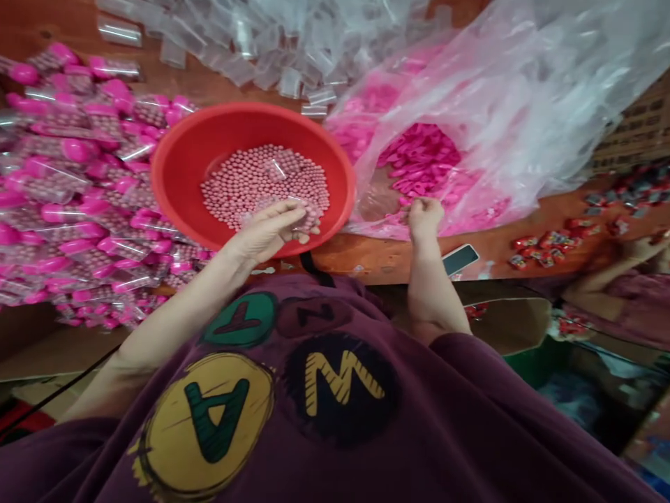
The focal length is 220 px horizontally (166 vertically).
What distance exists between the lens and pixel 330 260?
56.5cm

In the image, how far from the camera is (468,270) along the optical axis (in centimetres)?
69.9

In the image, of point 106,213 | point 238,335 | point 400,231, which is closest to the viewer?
point 238,335

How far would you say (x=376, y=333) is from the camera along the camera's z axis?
238 mm

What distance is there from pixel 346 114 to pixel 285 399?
21.76 inches

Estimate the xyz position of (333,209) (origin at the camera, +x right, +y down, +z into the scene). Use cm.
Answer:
(-0.4, -11.9, 46.4)

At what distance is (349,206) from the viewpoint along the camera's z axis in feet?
1.429

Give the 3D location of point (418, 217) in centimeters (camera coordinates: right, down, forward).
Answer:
(16.0, -8.7, 42.9)

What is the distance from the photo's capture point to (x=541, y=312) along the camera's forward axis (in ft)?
3.008

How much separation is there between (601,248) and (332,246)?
3.425 ft

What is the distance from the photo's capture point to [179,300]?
0.266 metres

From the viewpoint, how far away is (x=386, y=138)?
0.329 meters

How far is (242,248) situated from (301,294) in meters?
0.117

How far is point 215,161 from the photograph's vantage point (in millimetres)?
405

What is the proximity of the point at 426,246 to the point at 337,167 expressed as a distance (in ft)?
0.843

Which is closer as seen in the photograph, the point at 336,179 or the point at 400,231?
the point at 336,179

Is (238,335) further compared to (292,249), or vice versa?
(292,249)

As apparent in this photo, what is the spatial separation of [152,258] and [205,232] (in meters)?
0.184

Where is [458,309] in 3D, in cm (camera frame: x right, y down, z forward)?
(19.2, 11.9, 35.6)

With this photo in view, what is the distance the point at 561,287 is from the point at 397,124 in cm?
109.7

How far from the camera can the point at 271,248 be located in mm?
313

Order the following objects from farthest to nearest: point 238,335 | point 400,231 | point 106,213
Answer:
point 400,231, point 106,213, point 238,335
